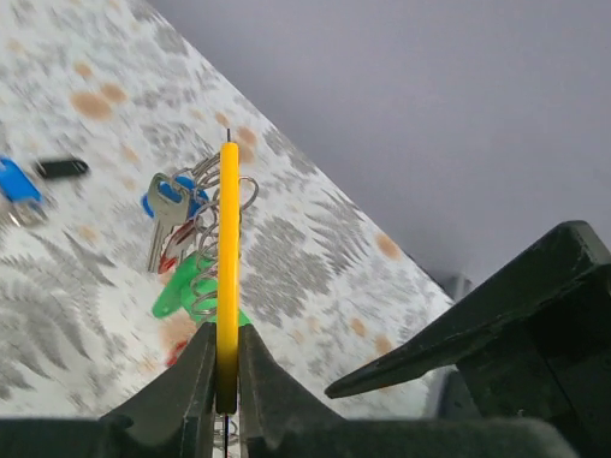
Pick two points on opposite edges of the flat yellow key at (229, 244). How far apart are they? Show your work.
True span ≈ 7.4 cm
Opposite edges: (226, 414), (231, 142)
Span in the image = √((231 - 226)² + (414 - 142)²) = 272 px
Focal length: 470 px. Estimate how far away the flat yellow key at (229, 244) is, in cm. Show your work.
Distance = focal length · true span / span in the image = 470 · 7.4 / 272 = 12.8 cm
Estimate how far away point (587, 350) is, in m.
0.179
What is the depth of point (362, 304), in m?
0.533
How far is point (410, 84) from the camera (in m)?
0.603
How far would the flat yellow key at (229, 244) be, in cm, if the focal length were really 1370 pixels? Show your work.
Distance = focal length · true span / span in the image = 1370 · 7.4 / 272 = 37.3 cm
